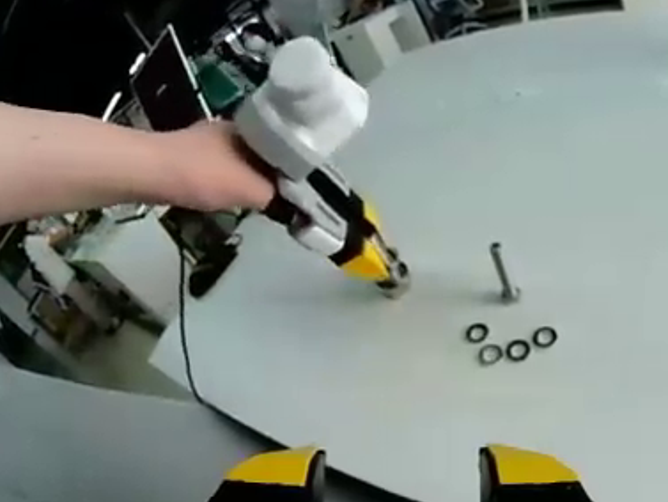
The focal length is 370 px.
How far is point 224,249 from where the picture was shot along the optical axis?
64.3 centimetres

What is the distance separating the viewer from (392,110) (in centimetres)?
74.9

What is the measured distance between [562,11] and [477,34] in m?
3.836

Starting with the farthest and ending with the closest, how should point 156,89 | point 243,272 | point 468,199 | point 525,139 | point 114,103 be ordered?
1. point 114,103
2. point 156,89
3. point 243,272
4. point 525,139
5. point 468,199

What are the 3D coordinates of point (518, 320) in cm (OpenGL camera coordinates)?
(14.1, -5.2, -26.0)

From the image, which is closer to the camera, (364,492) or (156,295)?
(364,492)

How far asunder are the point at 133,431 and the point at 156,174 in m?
0.247

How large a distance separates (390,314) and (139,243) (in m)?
2.013

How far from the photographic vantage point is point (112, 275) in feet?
6.317

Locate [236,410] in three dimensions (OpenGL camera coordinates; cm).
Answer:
(-10.7, -16.4, -36.1)

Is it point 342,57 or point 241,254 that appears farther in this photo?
point 342,57

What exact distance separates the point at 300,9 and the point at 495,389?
17.644ft

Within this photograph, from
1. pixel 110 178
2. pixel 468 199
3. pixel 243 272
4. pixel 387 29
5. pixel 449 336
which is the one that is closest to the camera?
pixel 110 178

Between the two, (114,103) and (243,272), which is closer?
(243,272)

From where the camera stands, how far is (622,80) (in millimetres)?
413

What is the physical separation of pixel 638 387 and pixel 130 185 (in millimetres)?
355

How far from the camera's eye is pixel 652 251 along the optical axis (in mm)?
223

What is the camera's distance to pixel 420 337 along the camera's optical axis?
30.2 cm

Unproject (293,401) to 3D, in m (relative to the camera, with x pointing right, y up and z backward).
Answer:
(-0.041, -0.138, -0.329)

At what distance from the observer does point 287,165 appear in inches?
9.34

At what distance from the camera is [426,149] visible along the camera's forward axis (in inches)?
21.20

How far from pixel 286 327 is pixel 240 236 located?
12.18 inches

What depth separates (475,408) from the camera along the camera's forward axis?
229mm
